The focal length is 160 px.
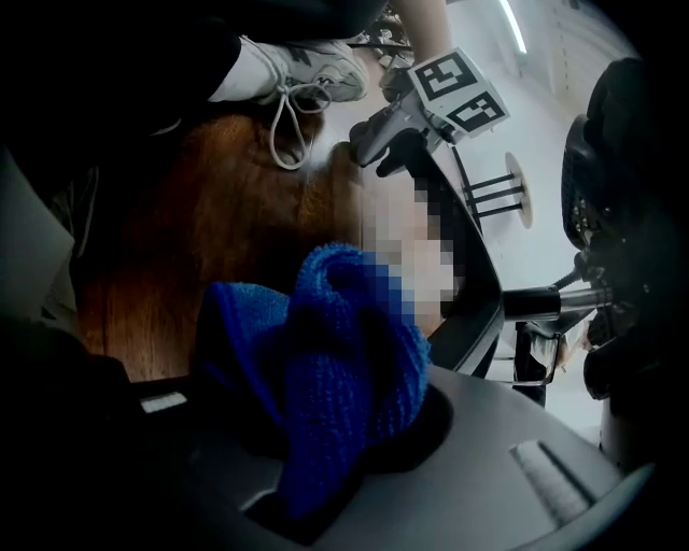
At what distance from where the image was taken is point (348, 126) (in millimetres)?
260

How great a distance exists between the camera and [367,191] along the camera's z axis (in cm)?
26.5

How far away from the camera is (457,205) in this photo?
0.575 feet

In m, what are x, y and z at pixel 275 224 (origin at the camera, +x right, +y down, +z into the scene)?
(-0.068, -0.046, 0.154)

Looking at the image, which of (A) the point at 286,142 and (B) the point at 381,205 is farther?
(B) the point at 381,205

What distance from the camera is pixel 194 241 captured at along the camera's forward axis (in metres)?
0.104

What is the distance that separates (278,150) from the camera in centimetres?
16.0

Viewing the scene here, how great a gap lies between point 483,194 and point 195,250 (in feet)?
9.183

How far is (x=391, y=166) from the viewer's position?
22.7cm

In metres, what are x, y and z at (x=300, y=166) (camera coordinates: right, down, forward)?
(-0.052, -0.131, 0.180)

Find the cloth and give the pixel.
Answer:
(334, 354)

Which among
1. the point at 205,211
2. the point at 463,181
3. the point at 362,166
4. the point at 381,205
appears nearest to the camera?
the point at 205,211

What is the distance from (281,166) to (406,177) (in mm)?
373

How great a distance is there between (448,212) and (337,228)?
15.0 centimetres

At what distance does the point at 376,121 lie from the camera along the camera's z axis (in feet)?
0.524

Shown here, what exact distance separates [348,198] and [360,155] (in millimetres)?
64

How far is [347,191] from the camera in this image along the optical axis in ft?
0.759

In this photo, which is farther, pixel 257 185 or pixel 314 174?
pixel 314 174
